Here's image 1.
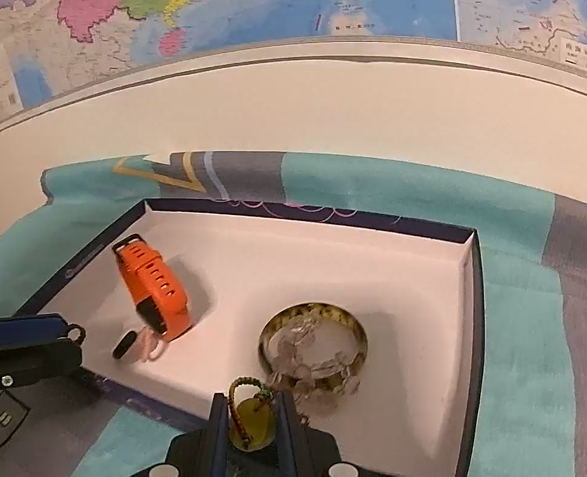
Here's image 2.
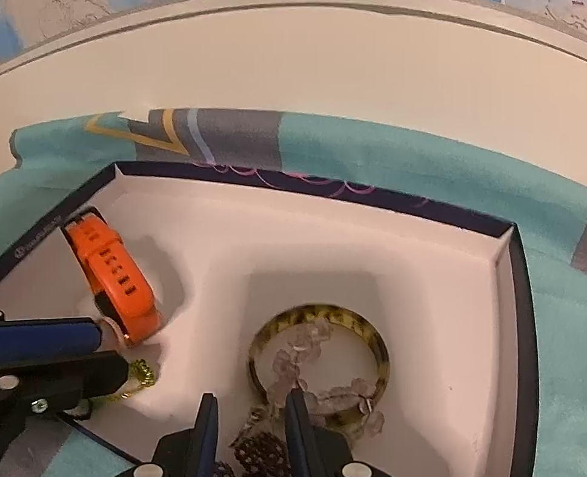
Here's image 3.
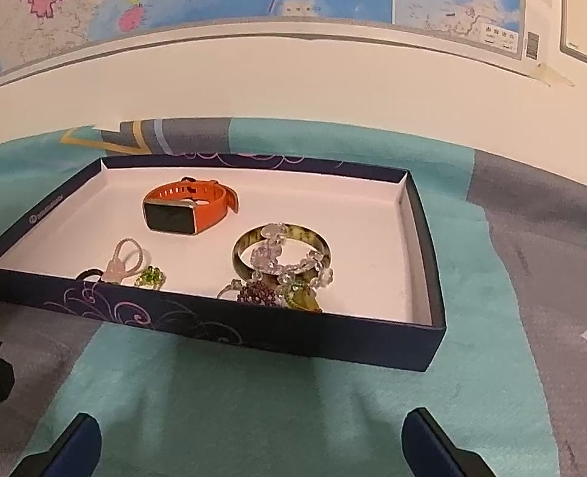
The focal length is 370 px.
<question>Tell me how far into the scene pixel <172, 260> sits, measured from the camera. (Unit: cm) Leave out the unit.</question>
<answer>24.0</answer>
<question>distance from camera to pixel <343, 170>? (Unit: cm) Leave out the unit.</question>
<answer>31.6</answer>
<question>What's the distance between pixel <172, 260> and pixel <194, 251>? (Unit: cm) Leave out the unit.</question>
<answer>1.7</answer>
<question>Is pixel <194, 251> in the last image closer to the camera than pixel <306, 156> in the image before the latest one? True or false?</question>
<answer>true</answer>
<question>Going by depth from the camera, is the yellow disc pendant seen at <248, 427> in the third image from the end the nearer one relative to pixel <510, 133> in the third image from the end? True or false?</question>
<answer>true</answer>
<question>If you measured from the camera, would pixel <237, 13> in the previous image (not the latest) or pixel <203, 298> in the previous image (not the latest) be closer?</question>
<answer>pixel <203, 298> in the previous image (not the latest)</answer>
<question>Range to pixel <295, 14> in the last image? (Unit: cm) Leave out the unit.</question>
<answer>32.9</answer>
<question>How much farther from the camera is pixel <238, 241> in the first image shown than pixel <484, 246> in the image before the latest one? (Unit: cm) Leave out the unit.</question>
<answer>10.3</answer>
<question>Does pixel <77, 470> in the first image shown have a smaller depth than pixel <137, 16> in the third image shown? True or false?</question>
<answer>true</answer>
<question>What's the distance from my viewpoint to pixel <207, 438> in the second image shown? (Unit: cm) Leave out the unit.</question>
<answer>8.7</answer>
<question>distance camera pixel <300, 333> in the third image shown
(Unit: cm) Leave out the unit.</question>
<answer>16.8</answer>
